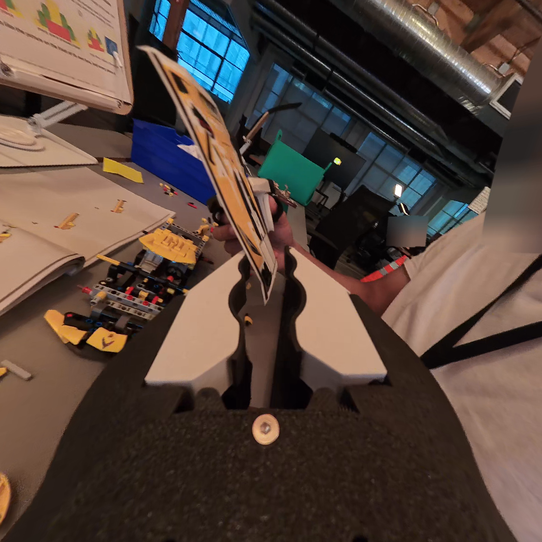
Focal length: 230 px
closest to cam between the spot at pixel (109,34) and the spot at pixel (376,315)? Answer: That would be the spot at pixel (376,315).
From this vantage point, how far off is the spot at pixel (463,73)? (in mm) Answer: 2731 millimeters or so.
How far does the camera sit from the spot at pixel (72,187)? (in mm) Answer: The depth is 387 millimeters.
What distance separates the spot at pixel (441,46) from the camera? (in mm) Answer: 2645 millimeters, roughly.
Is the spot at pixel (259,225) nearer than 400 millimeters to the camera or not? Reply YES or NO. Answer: YES
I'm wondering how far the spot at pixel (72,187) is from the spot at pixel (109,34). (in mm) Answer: My estimate is 301 millimeters.
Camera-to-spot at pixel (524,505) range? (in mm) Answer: 175 millimeters, roughly.
